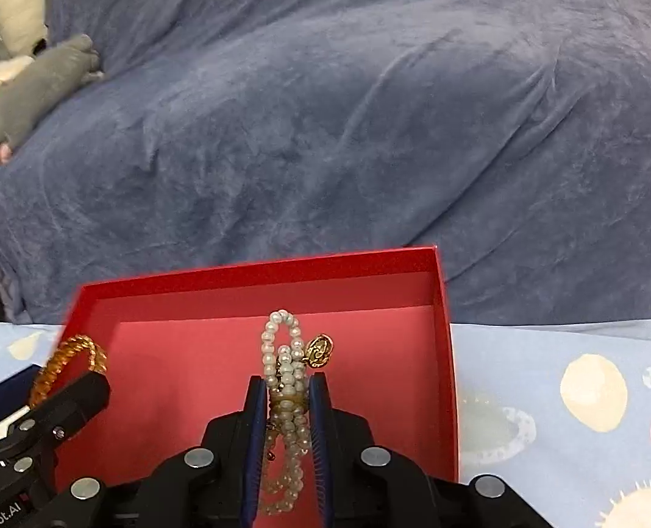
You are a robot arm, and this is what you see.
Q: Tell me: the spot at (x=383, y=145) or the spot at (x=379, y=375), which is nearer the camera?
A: the spot at (x=379, y=375)
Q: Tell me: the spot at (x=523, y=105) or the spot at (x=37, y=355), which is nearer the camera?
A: the spot at (x=37, y=355)
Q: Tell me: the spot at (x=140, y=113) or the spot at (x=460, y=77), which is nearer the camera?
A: the spot at (x=460, y=77)
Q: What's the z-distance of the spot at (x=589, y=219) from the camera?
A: 52.0 centimeters
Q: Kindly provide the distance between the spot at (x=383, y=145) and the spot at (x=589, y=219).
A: 37.4 centimeters
